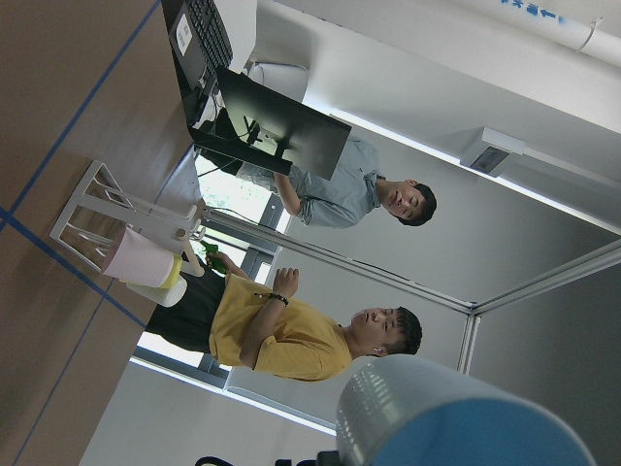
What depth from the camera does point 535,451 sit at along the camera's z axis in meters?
0.165

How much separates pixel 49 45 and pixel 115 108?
0.187m

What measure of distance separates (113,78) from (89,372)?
0.650m

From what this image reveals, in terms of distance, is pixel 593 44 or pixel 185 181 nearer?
pixel 185 181

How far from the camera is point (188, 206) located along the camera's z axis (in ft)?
4.090

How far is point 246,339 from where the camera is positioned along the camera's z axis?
1506 mm

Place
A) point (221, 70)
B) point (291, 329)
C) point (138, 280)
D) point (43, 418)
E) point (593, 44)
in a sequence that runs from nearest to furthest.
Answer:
point (138, 280) < point (43, 418) < point (221, 70) < point (291, 329) < point (593, 44)

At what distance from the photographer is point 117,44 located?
62.7 centimetres

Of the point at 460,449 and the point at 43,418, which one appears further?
the point at 43,418

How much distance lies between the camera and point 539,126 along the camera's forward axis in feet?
7.726

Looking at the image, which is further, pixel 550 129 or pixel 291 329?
pixel 550 129

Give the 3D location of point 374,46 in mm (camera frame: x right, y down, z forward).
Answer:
(314, -943, 2246)

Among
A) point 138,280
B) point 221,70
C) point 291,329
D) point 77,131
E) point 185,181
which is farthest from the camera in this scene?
point 291,329

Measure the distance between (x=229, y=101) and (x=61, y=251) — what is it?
22.44 inches

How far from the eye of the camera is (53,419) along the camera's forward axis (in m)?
0.881

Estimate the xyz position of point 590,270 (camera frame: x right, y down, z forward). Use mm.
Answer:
(573, 71, 923)

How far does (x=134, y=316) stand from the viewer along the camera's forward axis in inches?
44.84

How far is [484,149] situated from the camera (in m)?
2.521

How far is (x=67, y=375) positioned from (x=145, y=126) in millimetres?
500

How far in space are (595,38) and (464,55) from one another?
2.121 ft

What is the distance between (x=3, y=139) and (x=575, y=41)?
2.556 m

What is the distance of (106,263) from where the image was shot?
25.23 inches

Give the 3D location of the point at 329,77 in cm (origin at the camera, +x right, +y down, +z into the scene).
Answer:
(10.4, -89.3, 254.4)
